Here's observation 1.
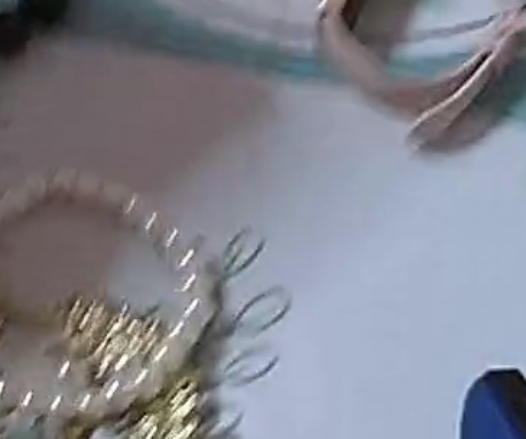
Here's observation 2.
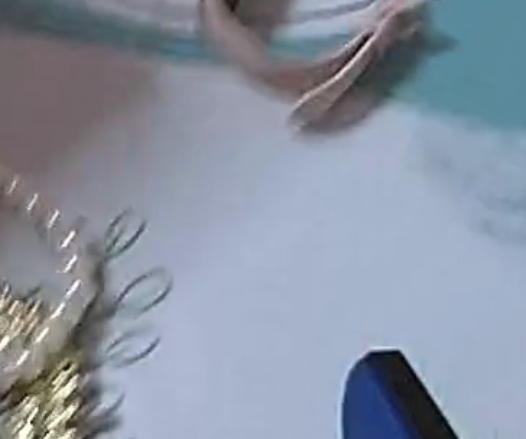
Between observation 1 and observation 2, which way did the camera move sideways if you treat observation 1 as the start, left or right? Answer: right
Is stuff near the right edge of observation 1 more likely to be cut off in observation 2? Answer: no
